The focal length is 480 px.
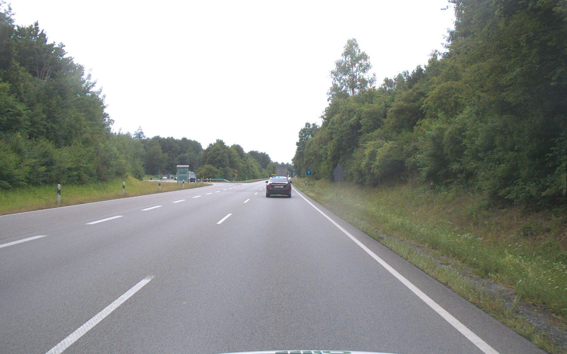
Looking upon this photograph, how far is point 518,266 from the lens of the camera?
25.7ft

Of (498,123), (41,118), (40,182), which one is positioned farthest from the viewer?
(41,118)

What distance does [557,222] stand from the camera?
11.1 m

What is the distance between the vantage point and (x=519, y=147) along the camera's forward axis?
13.2m

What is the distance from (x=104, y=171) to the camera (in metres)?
40.8

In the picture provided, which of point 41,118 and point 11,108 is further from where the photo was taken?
point 41,118

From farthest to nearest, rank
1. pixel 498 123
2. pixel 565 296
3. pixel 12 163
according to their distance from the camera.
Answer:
pixel 12 163 → pixel 498 123 → pixel 565 296

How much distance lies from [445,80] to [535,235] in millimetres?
13741

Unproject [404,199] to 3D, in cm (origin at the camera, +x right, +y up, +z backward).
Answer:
(572, -100, -2244)

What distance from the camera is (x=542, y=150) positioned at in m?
12.4

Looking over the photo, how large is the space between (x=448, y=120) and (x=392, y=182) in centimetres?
776

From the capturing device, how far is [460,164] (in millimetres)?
18739

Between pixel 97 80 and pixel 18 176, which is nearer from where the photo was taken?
pixel 18 176

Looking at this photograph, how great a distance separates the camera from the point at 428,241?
1171 centimetres

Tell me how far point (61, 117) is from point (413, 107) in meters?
28.3

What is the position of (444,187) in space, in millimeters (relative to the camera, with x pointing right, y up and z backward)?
(6786, -398, -20012)

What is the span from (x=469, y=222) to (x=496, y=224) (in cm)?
143

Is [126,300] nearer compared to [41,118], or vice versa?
[126,300]

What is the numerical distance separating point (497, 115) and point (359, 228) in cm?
680

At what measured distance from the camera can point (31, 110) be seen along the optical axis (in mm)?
35834

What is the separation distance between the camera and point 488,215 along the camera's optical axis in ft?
45.1

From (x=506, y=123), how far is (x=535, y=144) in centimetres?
306

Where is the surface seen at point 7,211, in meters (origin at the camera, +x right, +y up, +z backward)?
(-11.16, -1.34, -19.42)
